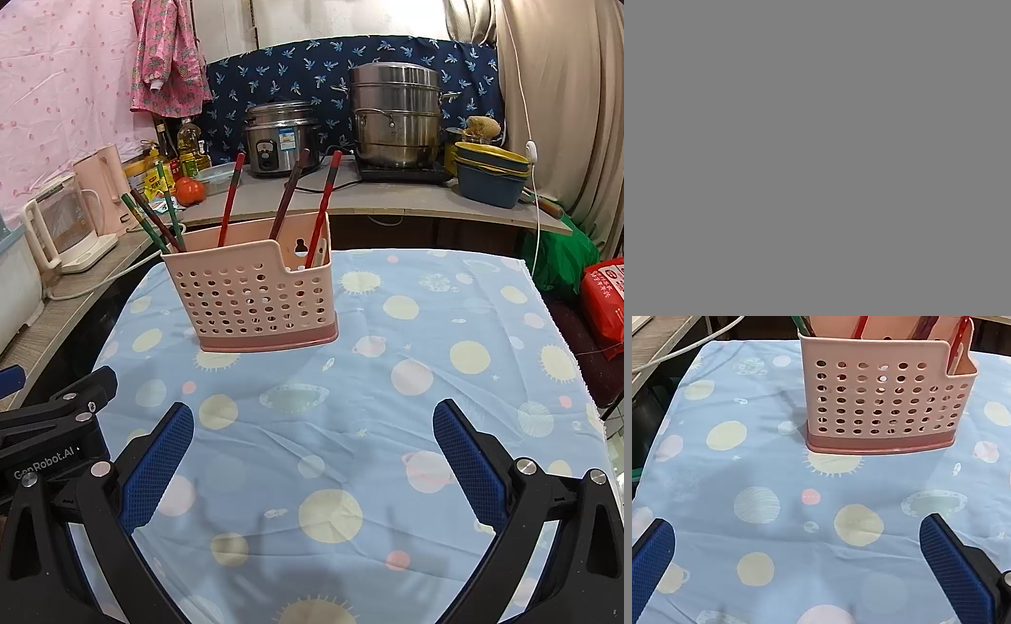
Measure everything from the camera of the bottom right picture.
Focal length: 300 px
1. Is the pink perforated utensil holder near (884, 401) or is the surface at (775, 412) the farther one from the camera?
It's the surface at (775, 412).
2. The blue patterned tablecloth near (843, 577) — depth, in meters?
Roughly 0.262 meters.
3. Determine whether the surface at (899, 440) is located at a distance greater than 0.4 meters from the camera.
No.
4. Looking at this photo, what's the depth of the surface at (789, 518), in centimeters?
About 29.8 centimeters.
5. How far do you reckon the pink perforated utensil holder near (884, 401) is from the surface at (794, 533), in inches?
roughly 6.2 inches
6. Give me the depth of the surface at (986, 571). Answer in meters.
Roughly 0.078 meters from the viewpoint.
